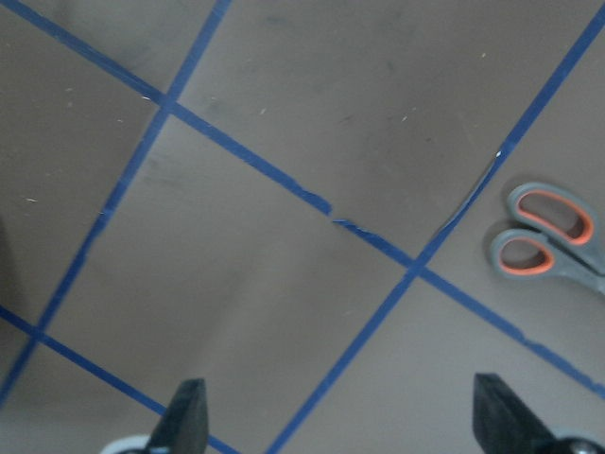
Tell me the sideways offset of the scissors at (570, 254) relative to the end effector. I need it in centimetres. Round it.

right: 19 centimetres

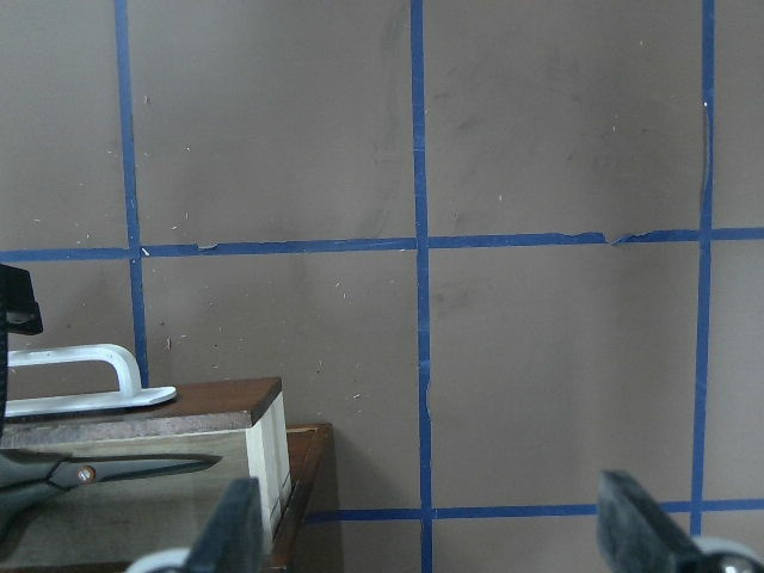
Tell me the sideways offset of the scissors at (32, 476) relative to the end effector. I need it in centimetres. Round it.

left: 20 centimetres

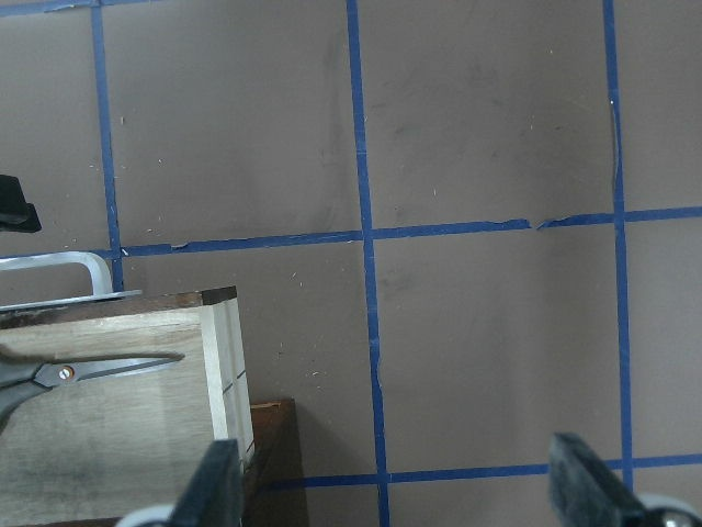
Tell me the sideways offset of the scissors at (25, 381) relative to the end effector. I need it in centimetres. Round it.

left: 25 centimetres

